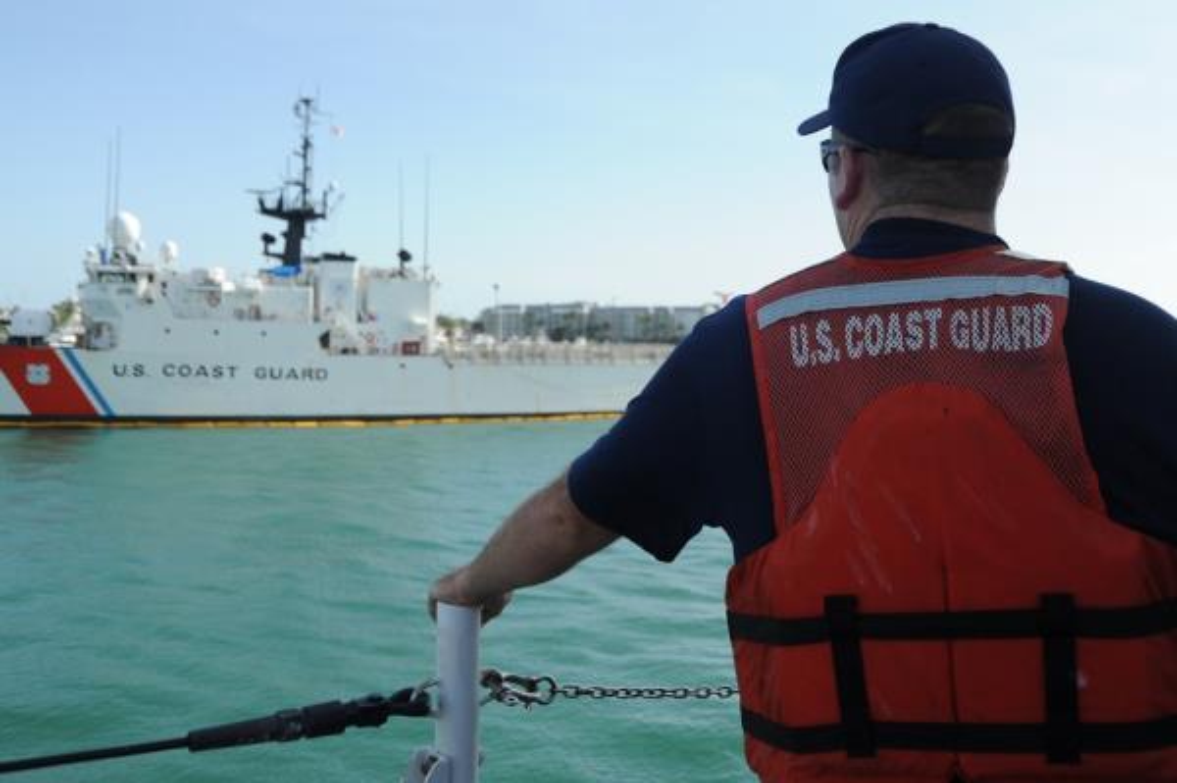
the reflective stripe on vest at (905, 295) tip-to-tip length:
0.32 meters
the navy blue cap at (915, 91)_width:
0.19 meters
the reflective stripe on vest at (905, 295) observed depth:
1.61 meters
